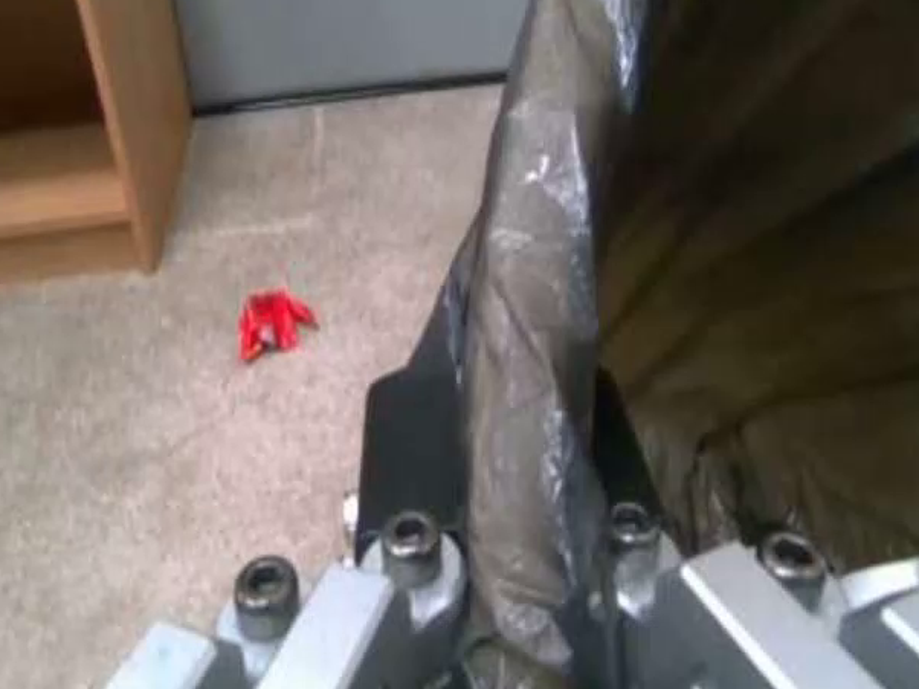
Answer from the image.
**What's the z-distance of the small red scrap from the camera?**
Looks like 0.831 meters.

**How long is the small red scrap?**
Roughly 0.080 meters.

